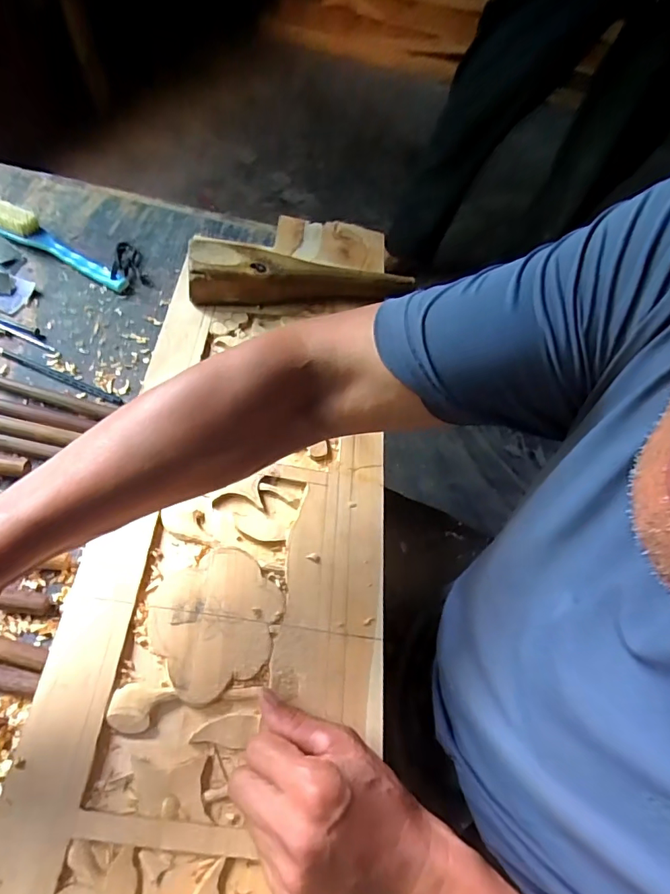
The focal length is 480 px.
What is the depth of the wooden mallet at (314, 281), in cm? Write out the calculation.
Edge pixels: (189, 280), (414, 280)
Physical size ≈ 26.6 cm
Apparent size = 414 - 189 = 225 px
Depth = focal length × physical size / apparent size = 480 × 26.6 / 225 = 56.7 cm
